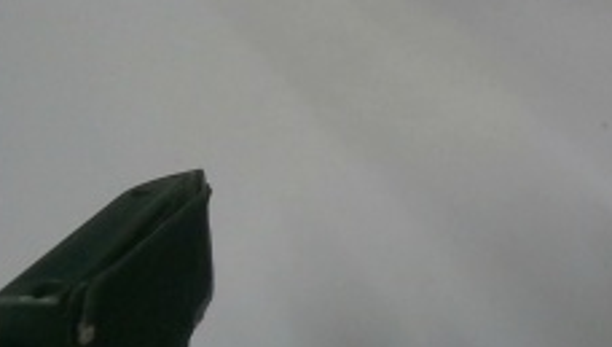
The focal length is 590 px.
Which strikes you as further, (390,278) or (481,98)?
(481,98)

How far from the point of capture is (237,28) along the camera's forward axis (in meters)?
0.256

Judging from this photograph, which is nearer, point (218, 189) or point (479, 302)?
point (479, 302)

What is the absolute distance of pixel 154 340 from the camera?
0.077 m

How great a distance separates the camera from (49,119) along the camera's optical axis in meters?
0.242

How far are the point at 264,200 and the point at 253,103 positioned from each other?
4.7cm

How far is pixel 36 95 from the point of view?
9.98 inches

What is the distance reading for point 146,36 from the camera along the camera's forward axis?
0.868 feet

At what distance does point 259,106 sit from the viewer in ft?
0.731

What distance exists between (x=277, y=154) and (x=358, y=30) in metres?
0.070

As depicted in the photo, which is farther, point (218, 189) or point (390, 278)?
point (218, 189)

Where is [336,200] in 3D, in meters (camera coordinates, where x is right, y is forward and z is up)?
(0.010, 0.188, -0.009)

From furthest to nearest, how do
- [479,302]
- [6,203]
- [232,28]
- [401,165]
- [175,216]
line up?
[232,28]
[6,203]
[401,165]
[479,302]
[175,216]

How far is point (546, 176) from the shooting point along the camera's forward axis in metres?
0.176

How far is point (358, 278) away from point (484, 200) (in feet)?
0.151

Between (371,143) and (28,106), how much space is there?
14.1 cm

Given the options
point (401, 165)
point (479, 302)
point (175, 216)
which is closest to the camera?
point (175, 216)

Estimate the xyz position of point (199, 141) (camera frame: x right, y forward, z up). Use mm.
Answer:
(-37, 217, 12)

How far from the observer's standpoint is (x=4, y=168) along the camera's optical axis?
22.9cm

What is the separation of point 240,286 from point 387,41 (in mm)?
115

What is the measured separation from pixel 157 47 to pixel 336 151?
0.103 metres

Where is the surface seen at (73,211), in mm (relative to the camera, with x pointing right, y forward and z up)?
(-76, 209, -12)

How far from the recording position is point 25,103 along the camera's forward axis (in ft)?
0.825
